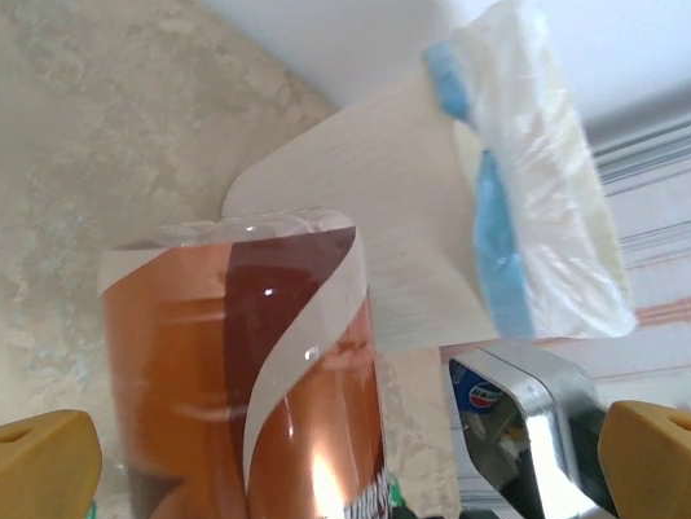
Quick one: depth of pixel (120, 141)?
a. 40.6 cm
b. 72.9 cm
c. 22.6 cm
a.
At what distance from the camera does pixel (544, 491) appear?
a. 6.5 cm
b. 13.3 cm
b.
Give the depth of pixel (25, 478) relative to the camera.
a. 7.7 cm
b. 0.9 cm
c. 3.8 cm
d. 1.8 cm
a.
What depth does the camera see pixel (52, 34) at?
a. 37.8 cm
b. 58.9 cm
a.
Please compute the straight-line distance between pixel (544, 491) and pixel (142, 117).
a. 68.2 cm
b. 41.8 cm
b.
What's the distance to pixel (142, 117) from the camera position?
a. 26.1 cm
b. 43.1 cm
b.
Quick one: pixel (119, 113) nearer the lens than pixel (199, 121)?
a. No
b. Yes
b.
